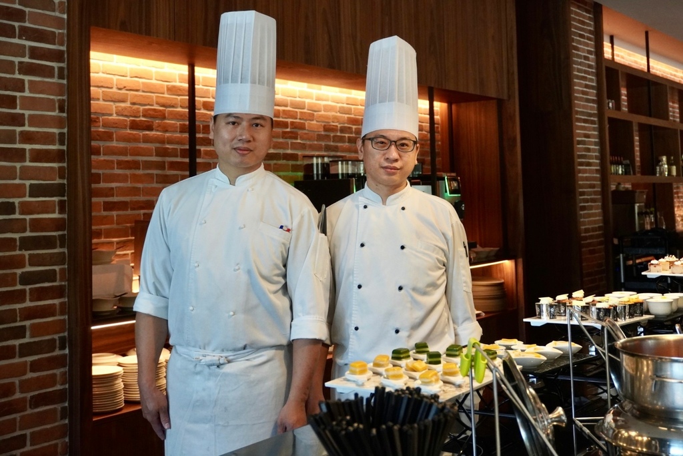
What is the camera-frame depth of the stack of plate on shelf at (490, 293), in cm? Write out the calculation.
Edges: (488, 278), (488, 313)
Physical span across the line of sight: about 26.2 cm
Apparent span = 313 - 278 = 35 px
Focal length: about 710 px
Distance = focal length * physical span / apparent span = 710 * 26.2 / 35 = 531.5 cm
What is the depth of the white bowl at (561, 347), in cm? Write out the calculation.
Edges: (546, 344), (579, 350)
Physical span across the line of sight: about 10.3 cm
Apparent span = sqrt((579 - 546)^2 + (350 - 344)^2) = 34 px
Distance = focal length * physical span / apparent span = 710 * 10.3 / 34 = 215.1 cm
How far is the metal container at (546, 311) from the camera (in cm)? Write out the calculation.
Edges: (535, 309), (557, 309)
Physical span across the line of sight: about 9.1 cm
Apparent span = 557 - 535 = 22 px
Distance = focal length * physical span / apparent span = 710 * 9.1 / 22 = 293.7 cm
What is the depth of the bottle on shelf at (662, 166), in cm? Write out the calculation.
Edges: (661, 155), (662, 176)
Physical span across the line of sight: about 24.6 cm
Apparent span = sqrt((662 - 661)^2 + (176 - 155)^2) = 21 px
Distance = focal length * physical span / apparent span = 710 * 24.6 / 21 = 831.7 cm
